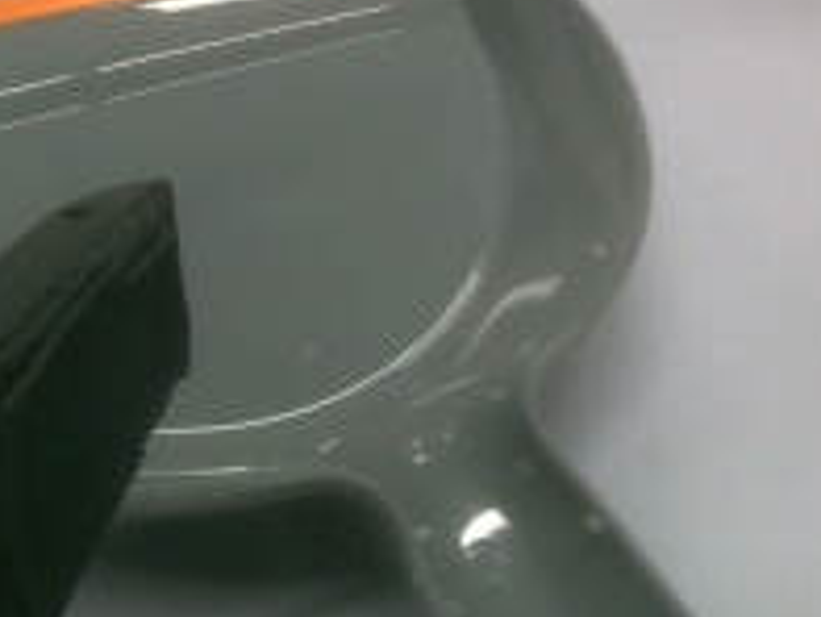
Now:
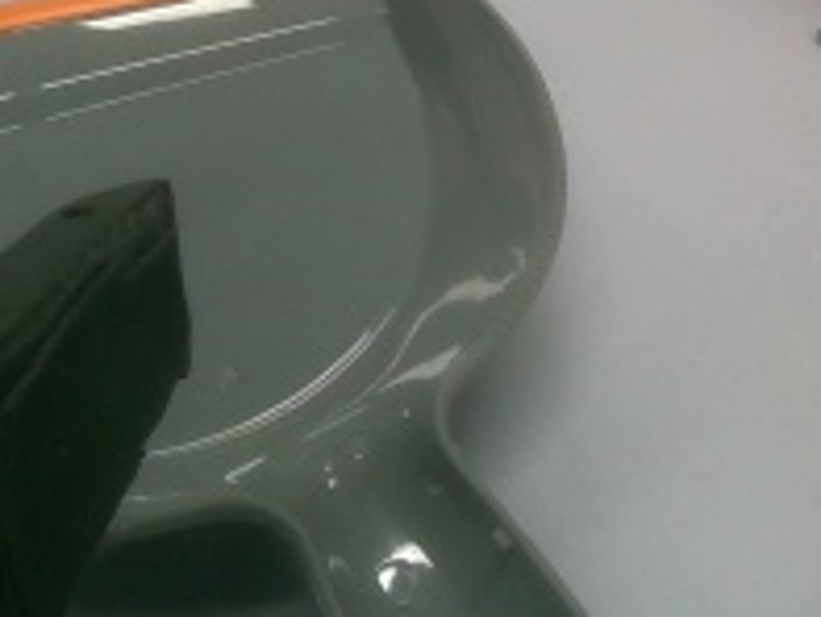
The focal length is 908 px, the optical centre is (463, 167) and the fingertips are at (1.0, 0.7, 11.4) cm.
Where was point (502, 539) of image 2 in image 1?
[594, 525]
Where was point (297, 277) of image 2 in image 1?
[372, 258]
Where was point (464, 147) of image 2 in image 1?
[541, 133]
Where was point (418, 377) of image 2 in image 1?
[508, 357]
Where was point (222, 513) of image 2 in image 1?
[313, 485]
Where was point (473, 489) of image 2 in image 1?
[562, 471]
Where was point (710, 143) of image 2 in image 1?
[789, 135]
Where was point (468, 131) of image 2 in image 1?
[545, 116]
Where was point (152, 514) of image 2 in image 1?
[250, 485]
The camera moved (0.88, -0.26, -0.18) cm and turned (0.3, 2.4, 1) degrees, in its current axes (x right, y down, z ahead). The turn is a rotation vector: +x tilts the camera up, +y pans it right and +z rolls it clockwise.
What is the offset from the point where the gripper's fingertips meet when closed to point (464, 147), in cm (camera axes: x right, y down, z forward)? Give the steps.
Match in image 1: (541, 133)
Lens distortion: small
With the camera's turn undone = (541, 133) rotated by (-0.3, -2.4, -1) degrees = (502, 137)
Disparity in x = 502 - 464 = 38 px
Pixels from centre = 502 - 463 = 39 px
Depth = (focal length * move right - pixels from centre * move ahead) / disparity = (908 * 0.88 - 39 * (-0.18)) / 38 = (799.04 - (-7.02)) / 38 = 806.06 / 38 = 21.2 cm
Right of the camera = (x - centre x) * depth / focal length = (464 - 463) * 21.2 / 908 = 0.0 cm
Down from the camera = (y - centre y) * depth / focal length = (147 - 167) * 21.2 / 908 = -0.5 cm
From the fingertips = (right, down, depth) - fingertips = (0.0, -0.5, 21.2) - (1.0, 0.7, 11.4) = (-1.0, -1.2, 9.8) cm
If I closed now, would that point be between the fingertips? no
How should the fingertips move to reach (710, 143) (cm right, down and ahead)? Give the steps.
Match in image 1: (789, 135)
Lens distortion: small
With the camera's turn undone = (789, 135) rotated by (-0.3, -2.4, -1) degrees = (746, 135)
Disparity in x = 746 - 710 = 36 px
Pixels from centre = 746 - 463 = 283 px
Depth = (focal length * move right - pixels from centre * move ahead) / disparity = (908 * 0.88 - 283 * (-0.18)) / 36 = (799.04 - (-50.94)) / 36 = 849.98 / 36 = 23.6 cm
Right of the camera = (x - centre x) * depth / focal length = (710 - 463) * 23.6 / 908 = 6.4 cm
Down from the camera = (y - centre y) * depth / focal length = (143 - 167) * 23.6 / 908 = -0.6 cm
From the fingertips = (right, down, depth) - fingertips = (6.4, -0.6, 23.6) - (1.0, 0.7, 11.4) = (5.4, -1.3, 12.2) cm
If I closed now, would that point be between the fingertips? no
